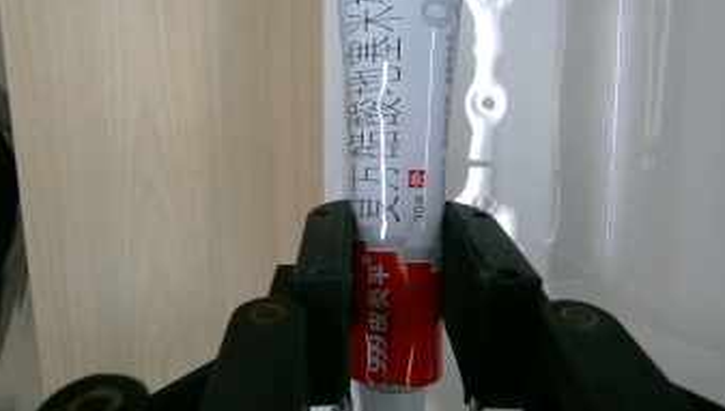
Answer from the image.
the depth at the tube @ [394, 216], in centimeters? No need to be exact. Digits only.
9
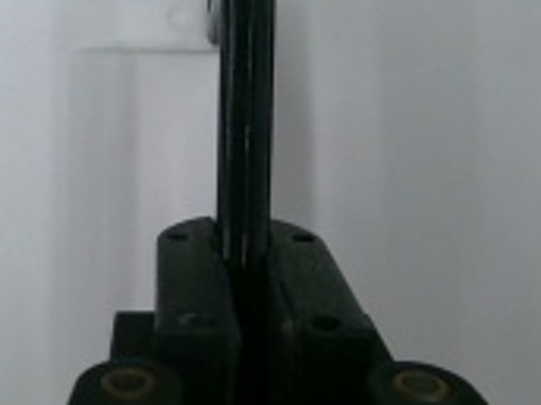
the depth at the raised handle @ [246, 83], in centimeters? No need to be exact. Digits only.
9
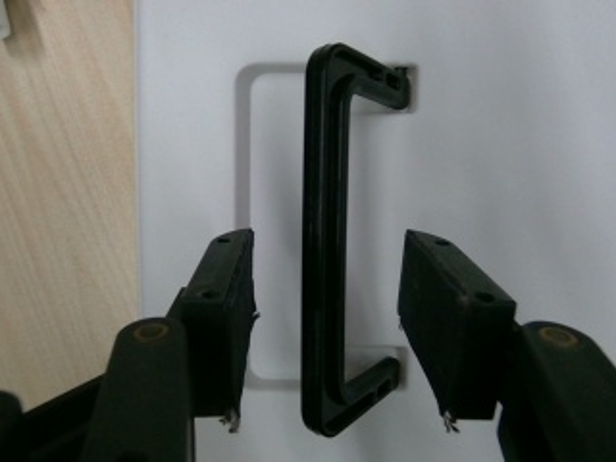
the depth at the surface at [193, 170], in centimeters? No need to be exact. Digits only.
14
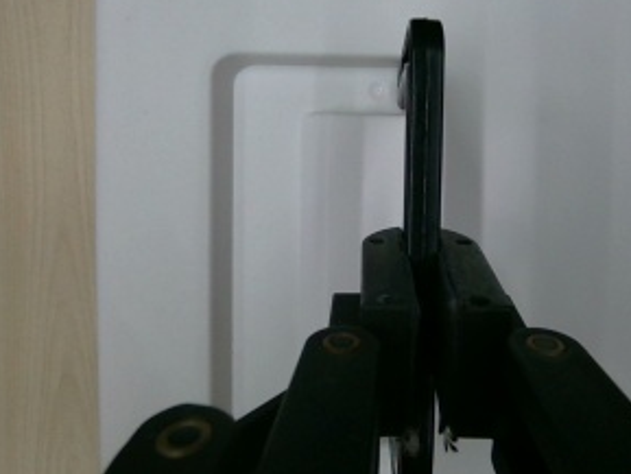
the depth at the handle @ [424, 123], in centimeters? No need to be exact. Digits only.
9
